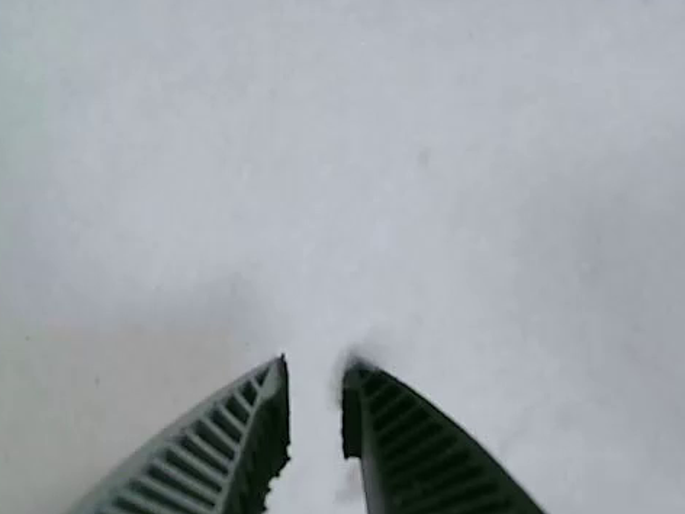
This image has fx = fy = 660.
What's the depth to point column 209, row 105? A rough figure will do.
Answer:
approx. 18 centimetres
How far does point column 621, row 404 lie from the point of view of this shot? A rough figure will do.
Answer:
approx. 17 centimetres
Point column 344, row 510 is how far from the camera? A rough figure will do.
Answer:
approx. 16 centimetres
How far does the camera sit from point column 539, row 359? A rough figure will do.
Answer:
approx. 17 centimetres
